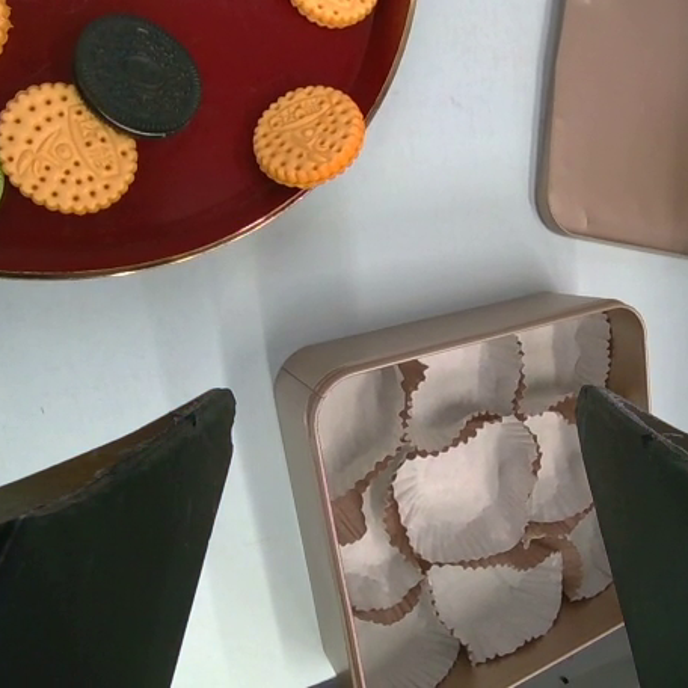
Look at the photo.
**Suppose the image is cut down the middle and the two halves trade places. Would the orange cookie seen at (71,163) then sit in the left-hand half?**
No.

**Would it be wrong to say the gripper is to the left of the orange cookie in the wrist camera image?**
Yes.

